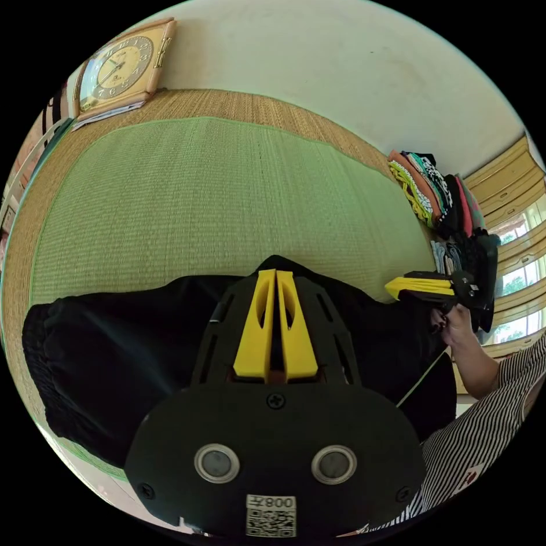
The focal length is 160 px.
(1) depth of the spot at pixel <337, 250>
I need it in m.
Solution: 0.321 m
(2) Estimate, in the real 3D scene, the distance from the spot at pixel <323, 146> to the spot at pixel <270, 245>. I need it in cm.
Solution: 45.1 cm
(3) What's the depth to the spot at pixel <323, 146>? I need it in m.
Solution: 0.439 m
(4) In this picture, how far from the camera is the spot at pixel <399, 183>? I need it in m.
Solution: 0.663 m
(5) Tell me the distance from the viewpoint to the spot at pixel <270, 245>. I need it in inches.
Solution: 10.7 in
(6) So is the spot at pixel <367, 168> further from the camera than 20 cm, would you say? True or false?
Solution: True
